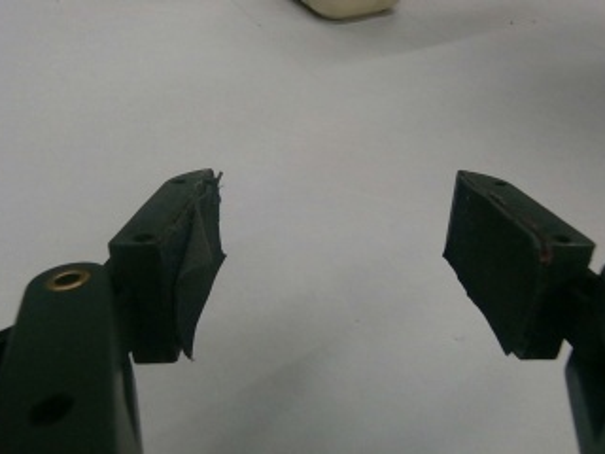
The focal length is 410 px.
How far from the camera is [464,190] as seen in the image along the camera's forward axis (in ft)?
0.33

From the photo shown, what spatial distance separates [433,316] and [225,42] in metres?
0.21

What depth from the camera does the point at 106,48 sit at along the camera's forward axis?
24.2cm

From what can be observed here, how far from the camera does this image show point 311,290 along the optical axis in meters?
0.15

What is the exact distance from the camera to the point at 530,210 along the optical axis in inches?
3.36

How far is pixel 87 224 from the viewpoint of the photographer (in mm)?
163

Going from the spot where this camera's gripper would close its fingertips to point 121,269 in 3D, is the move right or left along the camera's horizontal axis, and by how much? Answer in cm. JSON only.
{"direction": "left", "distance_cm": 4.1}

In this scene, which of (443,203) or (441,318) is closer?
(441,318)

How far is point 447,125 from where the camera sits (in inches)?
9.06

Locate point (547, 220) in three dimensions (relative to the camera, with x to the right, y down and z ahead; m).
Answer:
(0.050, -0.001, 0.081)

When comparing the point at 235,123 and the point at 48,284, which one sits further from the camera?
the point at 235,123

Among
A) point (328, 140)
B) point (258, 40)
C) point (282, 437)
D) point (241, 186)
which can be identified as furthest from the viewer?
point (258, 40)

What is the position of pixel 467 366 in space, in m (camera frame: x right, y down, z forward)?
(0.058, 0.049, 0.142)

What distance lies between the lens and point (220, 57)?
24.9 centimetres

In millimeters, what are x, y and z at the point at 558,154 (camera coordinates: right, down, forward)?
(145, -41, 226)

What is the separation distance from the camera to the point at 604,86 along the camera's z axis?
0.925 feet

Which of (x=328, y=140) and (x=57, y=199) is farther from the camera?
(x=328, y=140)

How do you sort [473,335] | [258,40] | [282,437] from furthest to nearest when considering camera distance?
[258,40]
[473,335]
[282,437]

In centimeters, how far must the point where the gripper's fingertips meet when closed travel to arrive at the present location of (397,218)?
8.2

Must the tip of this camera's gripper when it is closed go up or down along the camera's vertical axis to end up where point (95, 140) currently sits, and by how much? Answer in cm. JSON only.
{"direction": "up", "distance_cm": 3.5}

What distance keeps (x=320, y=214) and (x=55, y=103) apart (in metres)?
0.14

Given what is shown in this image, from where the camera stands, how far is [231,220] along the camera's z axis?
171 millimetres

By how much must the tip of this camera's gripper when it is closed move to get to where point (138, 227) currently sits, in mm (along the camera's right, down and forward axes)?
(-39, 5, -27)

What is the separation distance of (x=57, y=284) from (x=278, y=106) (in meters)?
0.17

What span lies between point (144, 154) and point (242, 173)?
0.152 feet

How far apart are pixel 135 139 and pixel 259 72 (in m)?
0.09
